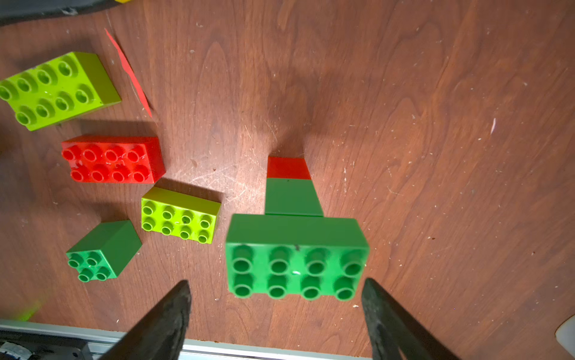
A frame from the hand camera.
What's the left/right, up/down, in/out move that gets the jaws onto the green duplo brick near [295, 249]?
Right by 0.7cm, then up by 2.7cm, then back by 0.2cm
